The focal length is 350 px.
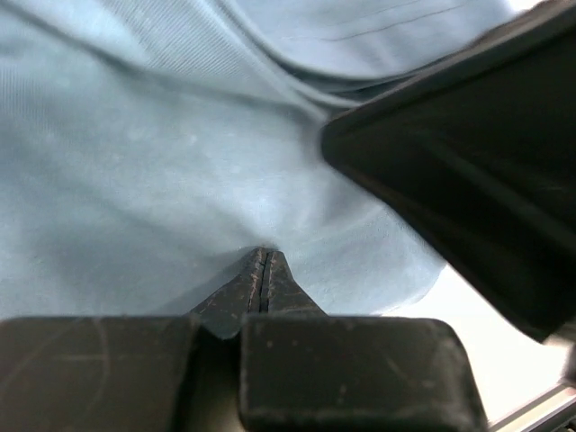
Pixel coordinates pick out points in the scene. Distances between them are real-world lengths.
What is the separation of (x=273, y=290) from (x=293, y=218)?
2.13 inches

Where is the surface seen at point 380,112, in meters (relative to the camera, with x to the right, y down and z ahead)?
(0.026, -0.028, 0.092)

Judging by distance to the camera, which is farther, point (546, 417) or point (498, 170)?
point (546, 417)

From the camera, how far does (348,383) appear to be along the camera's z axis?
0.101 feet

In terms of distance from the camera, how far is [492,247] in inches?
3.34

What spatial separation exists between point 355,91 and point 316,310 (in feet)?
0.307

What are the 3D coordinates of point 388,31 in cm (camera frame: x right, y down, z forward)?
(4.3, -7.6, 14.1)

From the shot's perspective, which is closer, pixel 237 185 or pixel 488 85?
pixel 488 85

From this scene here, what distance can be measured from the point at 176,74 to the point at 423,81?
0.247ft

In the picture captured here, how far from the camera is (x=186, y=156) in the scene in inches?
4.85

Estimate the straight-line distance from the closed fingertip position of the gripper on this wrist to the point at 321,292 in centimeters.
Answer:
3.5

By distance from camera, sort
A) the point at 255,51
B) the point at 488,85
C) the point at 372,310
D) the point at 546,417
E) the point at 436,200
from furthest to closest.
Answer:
the point at 546,417, the point at 372,310, the point at 255,51, the point at 436,200, the point at 488,85

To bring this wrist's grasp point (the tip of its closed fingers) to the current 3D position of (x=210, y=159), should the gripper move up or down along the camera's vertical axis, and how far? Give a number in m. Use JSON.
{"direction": "up", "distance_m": 0.038}

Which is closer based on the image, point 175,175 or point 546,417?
point 175,175

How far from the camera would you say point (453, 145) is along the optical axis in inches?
3.23

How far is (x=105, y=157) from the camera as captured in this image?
0.374 feet

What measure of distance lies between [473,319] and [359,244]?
13.4cm

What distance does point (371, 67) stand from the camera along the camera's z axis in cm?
13.7

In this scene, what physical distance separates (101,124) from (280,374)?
0.351ft

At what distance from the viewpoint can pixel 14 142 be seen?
0.105m

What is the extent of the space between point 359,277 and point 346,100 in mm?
84

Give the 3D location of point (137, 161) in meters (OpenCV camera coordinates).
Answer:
(-0.048, -0.019, 0.118)

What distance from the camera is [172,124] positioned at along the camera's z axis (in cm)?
11.9

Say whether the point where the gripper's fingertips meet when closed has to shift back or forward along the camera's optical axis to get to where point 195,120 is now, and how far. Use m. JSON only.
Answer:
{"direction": "back", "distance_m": 0.028}

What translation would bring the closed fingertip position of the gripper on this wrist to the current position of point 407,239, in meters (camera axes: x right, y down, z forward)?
(0.072, -0.006, 0.036)

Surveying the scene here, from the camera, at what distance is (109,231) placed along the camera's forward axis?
0.124m

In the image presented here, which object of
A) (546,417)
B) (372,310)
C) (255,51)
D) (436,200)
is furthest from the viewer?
(546,417)
